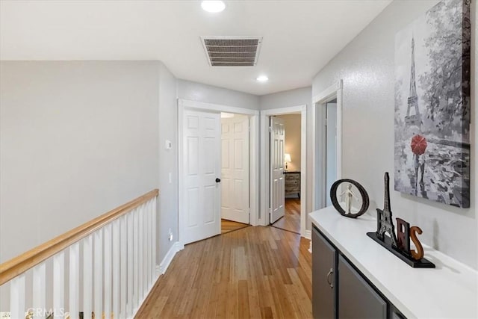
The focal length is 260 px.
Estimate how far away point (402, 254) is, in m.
1.190
